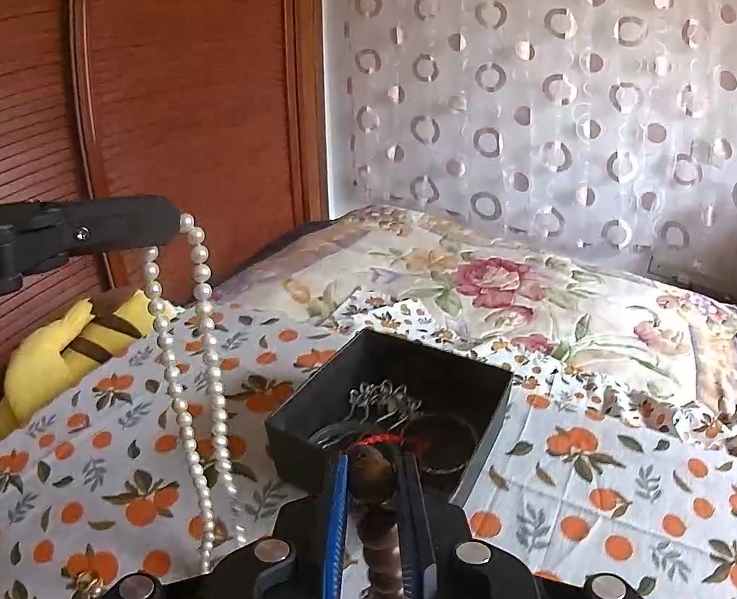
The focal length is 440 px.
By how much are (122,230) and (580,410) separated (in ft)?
1.17

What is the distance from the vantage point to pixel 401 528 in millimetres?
84

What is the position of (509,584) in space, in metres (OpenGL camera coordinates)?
(0.025, -0.048, -0.061)

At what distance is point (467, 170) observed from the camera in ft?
6.81

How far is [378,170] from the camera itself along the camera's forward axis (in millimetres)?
2306

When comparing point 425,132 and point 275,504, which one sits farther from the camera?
point 425,132

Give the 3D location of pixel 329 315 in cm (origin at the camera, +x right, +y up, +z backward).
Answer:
(-8.7, -3.5, -99.6)

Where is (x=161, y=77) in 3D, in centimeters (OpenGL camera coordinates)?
(-48.1, 54.1, -86.4)

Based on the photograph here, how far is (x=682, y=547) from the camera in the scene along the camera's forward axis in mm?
208

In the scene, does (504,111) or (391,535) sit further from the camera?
(504,111)

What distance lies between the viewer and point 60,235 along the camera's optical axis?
0.376 feet

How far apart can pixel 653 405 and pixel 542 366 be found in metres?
0.24

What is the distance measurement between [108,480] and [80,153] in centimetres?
79.2

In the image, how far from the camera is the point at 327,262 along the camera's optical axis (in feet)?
3.81

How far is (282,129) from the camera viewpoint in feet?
4.26

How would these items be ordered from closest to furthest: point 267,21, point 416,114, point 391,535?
point 391,535
point 267,21
point 416,114

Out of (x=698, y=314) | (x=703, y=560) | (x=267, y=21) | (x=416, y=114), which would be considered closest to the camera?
(x=703, y=560)

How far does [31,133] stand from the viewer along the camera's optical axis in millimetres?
647

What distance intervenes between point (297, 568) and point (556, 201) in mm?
2118

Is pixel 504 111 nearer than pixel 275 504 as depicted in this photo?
No

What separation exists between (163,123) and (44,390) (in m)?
0.70

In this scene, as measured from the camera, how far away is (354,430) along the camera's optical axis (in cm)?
32.0

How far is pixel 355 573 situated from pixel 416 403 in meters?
0.15
